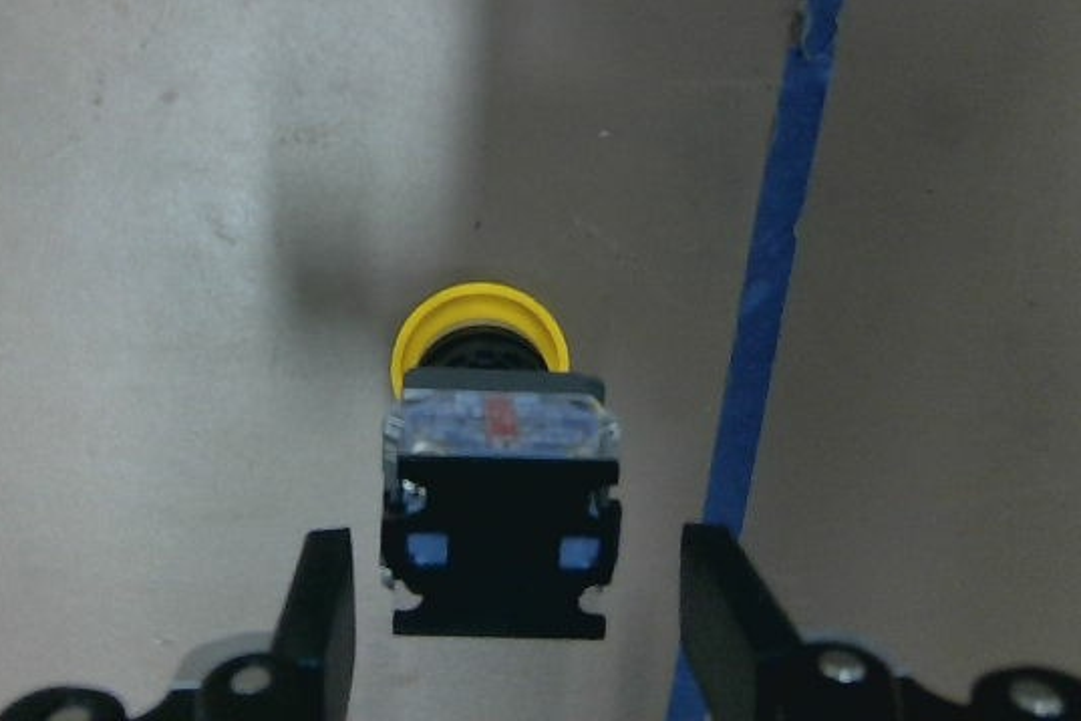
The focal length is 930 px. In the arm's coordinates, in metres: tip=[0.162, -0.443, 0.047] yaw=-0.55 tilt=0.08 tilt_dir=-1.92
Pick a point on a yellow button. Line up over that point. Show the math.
Yellow button: pixel (478, 341)
Where the gripper would land: (514, 576)
Gap right in the picture ≈ -0.004 m
Gap up in the picture ≈ 0.032 m
Picture right, in the arm's axes = (cos(yaw), sin(yaw)) = (cos(-0.55), sin(-0.55)) = (0.853, -0.523)
Picture up, in the arm's axes = (-sin(yaw), cos(yaw)) = (0.523, 0.853)
Move = gap right × picture right + gap up × picture up = -0.004 × (0.853, -0.523) + 0.032 × (0.523, 0.853) = (0.013, 0.029) m
Target = tip + move = (0.162, -0.443) + (0.013, 0.029) = (0.175, -0.414) m
Length of the move = √(0.013² + 0.029²) = 0.032 m
Lined up before moving (within 0.02 m)? 0.032 ≥ 0.02, so no
